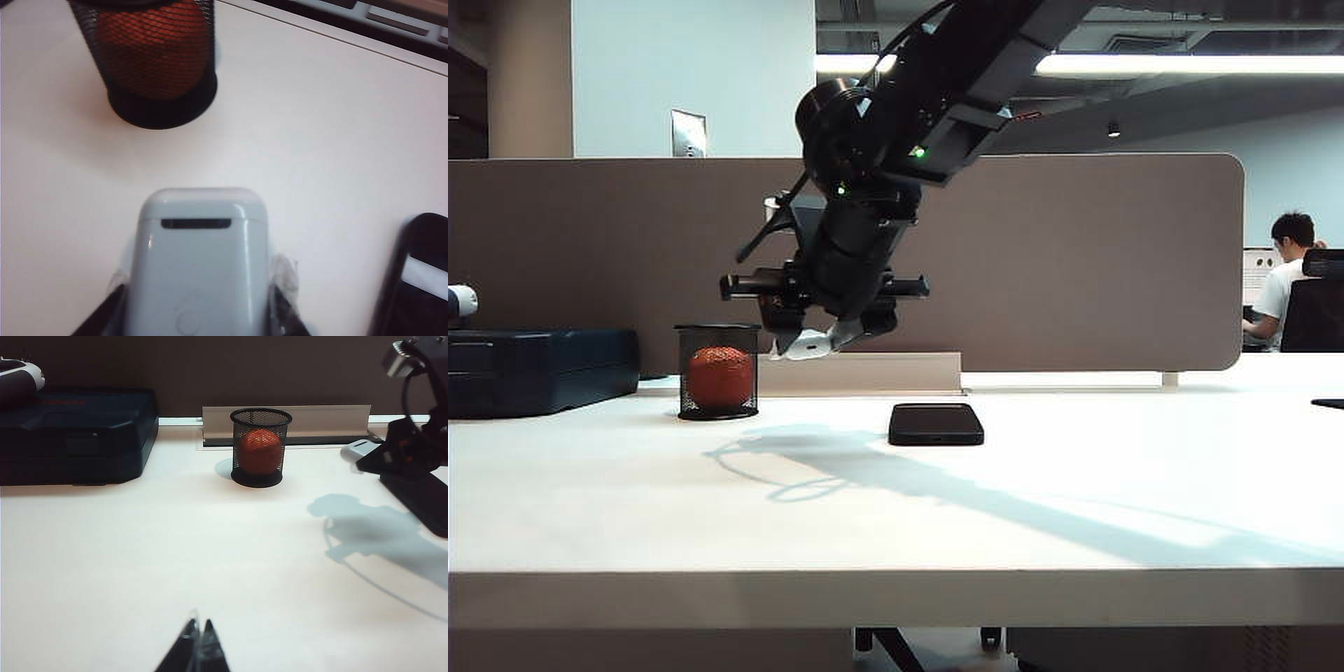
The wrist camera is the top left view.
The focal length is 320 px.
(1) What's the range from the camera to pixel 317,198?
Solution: Its depth is about 20.0 cm.
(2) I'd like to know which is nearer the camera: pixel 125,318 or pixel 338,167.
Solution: Pixel 125,318.
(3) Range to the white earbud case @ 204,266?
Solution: Looks like 8.9 cm.
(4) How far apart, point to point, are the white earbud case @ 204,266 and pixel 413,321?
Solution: Straight line: 12.8 cm.
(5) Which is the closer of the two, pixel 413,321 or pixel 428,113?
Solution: Pixel 413,321, it seems.
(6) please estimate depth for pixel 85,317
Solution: Roughly 16.6 cm.
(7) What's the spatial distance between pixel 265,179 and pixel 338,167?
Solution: Around 5.0 cm.
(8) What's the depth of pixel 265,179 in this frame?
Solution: Maybe 20.7 cm.
